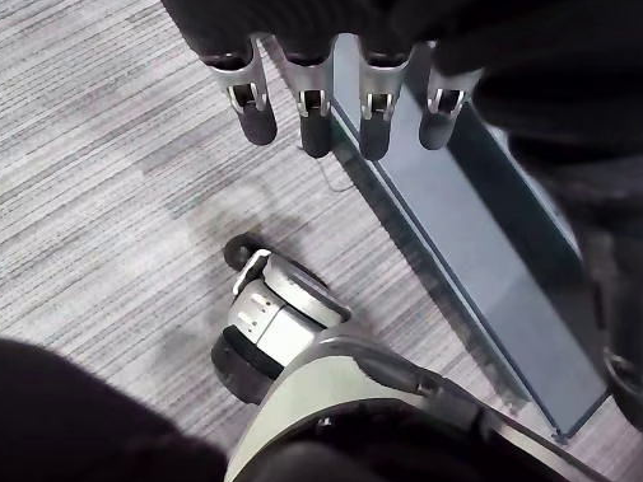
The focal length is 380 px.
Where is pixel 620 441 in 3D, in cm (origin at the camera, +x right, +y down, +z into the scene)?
(58.0, 39.1, 70.0)

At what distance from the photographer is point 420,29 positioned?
66 mm

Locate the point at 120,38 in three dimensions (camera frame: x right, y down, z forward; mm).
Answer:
(-298, -303, 619)

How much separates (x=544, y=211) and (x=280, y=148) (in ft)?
1.369

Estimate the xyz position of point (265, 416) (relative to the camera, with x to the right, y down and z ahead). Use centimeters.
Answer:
(-2.6, 8.4, 18.9)

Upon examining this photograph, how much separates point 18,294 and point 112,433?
60.5cm

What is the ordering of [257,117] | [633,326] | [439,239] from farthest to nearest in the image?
1. [439,239]
2. [257,117]
3. [633,326]

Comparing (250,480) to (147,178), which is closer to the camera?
(250,480)

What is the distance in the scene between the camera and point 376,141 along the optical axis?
0.170 metres

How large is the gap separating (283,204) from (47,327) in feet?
1.201

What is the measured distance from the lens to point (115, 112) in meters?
0.610

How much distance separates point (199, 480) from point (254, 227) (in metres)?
0.536

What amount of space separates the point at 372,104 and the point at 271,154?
507mm

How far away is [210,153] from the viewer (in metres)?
0.625

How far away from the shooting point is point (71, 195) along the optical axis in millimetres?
593

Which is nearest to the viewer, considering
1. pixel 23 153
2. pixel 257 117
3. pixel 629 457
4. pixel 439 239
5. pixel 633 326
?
pixel 633 326

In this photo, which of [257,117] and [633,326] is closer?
[633,326]

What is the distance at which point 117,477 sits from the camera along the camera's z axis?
8.8cm

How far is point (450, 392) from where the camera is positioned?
0.165 m

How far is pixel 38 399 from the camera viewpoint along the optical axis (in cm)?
8.4

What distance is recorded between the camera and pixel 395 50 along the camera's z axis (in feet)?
0.346

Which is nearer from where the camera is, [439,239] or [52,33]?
[439,239]

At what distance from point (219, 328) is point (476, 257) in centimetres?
39.4
